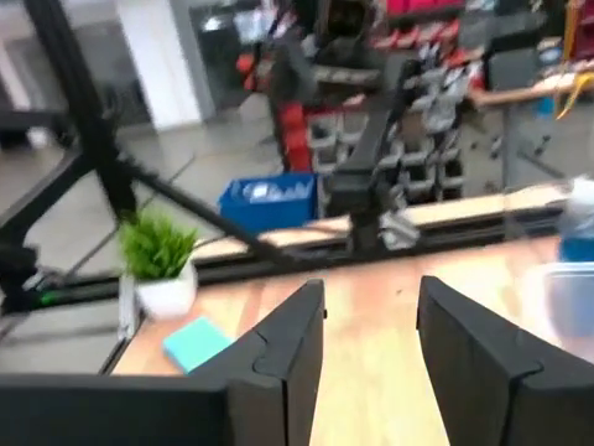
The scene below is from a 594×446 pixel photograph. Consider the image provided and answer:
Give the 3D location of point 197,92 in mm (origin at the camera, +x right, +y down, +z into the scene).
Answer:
(-1178, -1559, 4888)

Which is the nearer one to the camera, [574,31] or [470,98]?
[470,98]

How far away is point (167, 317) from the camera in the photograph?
61.1 centimetres

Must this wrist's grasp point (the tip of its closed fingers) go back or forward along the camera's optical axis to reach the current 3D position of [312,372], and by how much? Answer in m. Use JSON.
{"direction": "back", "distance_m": 0.027}

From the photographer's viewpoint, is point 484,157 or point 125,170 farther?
point 484,157

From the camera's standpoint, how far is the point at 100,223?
3.480 meters

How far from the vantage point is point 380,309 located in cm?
53.4

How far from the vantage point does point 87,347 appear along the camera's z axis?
1.943ft

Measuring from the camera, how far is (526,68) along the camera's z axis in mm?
1948

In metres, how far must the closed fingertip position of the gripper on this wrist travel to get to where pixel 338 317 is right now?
0.444

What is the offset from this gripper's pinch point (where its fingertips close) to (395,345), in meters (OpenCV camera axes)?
(0.099, 0.127, 0.362)

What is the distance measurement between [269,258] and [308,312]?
577 mm

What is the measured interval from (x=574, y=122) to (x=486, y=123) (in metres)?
1.036

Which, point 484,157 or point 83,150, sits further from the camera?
point 484,157

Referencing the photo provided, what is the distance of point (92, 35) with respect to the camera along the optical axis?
472.3 centimetres

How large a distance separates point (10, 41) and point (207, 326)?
16.895 feet

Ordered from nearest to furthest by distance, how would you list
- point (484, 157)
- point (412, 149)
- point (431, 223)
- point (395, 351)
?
point (395, 351), point (431, 223), point (412, 149), point (484, 157)

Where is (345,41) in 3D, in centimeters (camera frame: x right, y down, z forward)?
(5.2, -19.2, 42.1)

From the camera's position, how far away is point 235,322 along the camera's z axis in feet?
1.880

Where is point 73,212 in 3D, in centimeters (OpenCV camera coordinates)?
(-206.5, -9.6, 387.1)

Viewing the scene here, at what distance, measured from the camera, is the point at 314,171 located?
2.508 metres

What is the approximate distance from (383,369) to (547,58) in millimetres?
2342

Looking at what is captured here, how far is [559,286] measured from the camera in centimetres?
30.3

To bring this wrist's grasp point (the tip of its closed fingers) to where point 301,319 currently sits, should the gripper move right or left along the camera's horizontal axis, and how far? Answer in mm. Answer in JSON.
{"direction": "left", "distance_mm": 18}

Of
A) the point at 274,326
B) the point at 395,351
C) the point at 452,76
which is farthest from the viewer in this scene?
the point at 452,76

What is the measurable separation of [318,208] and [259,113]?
81.1cm

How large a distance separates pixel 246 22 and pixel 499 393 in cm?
287.8
